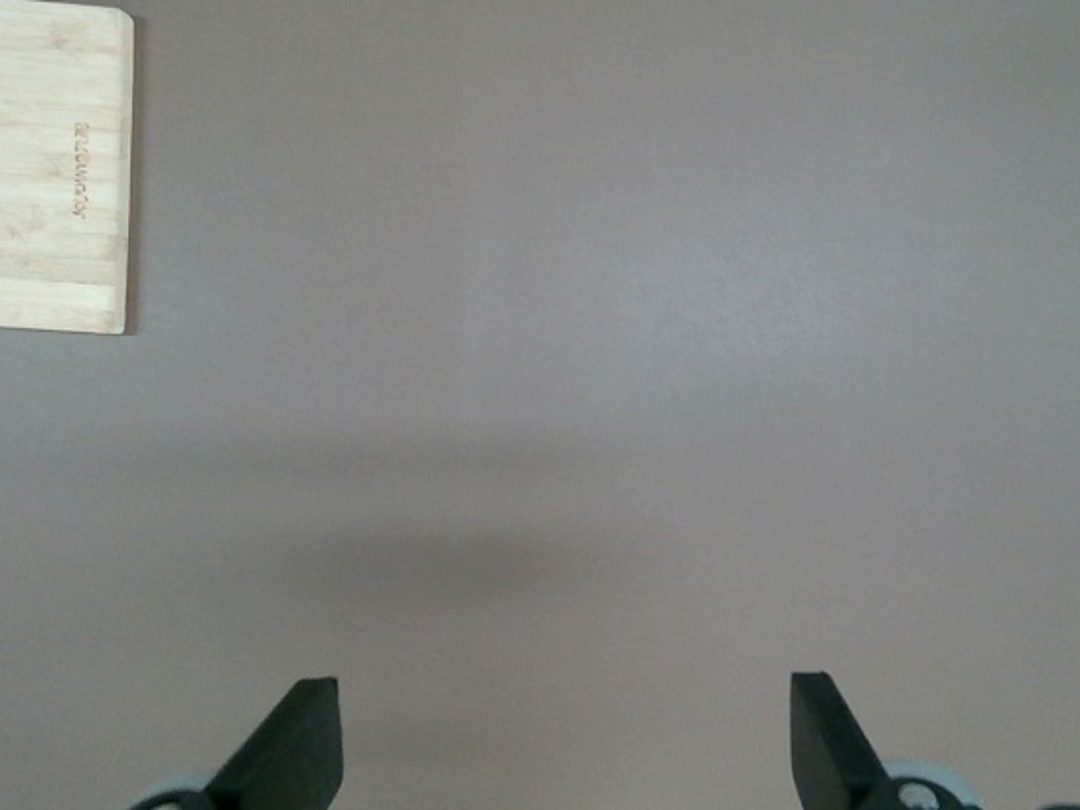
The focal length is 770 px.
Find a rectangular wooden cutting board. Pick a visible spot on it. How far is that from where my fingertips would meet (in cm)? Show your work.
Where the fingertips would meet: pixel (566, 686), depth ≈ 16.4 cm
Rectangular wooden cutting board: pixel (56, 60), depth ≈ 56.3 cm
Forward = object depth − fingertip depth = 56.3 − 16.4 = 39.9 cm
Right of the fingertips ≈ -40.6 cm
Down from the fingertips ≈ -31.9 cm
Distance = √(forward² + right² + down²) = √(39.9² + (-40.6)² + (-31.9)²) = 65.3 cm
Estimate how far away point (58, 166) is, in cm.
56.8
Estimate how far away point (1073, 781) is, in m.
0.622
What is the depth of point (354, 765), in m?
0.612
